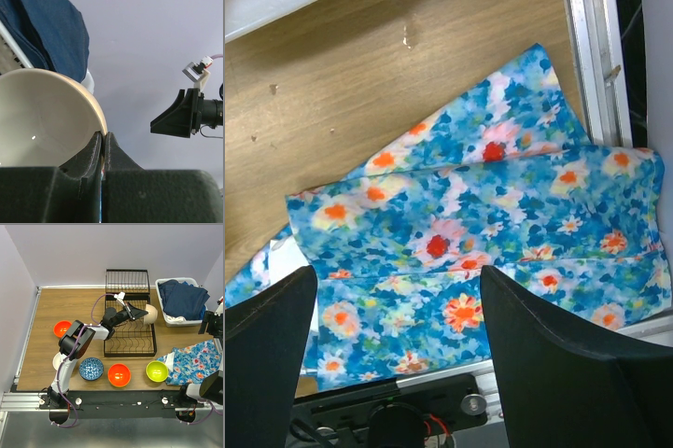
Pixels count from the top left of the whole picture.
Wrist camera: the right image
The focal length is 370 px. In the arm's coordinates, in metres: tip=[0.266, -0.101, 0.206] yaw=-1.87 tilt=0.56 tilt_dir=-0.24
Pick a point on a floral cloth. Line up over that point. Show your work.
Floral cloth: pixel (483, 233)
Going straight down, the gripper lands at: (412, 184)
Error right in the image ≈ 0.064 m
Error up in the image ≈ -0.046 m
Image right, in the arm's axes = (cos(yaw), sin(yaw)) = (cos(-1.87), sin(-1.87)) = (-0.295, -0.956)
Image up, in the arm's axes = (-sin(yaw), cos(yaw)) = (0.956, -0.295)
Move = error right * image right + error up * image up = 0.064 * (-0.295, -0.956) + (-0.046) * (0.956, -0.295) = (-0.063, -0.048) m
New position = tip + move = (0.266, -0.101) + (-0.063, -0.048) = (0.203, -0.149) m
Length of the move = sqrt((-0.063)^2 + (-0.048)^2) = 0.079 m
Lined up to begin with (within 0.02 m)? 0.079 >= 0.02, so no
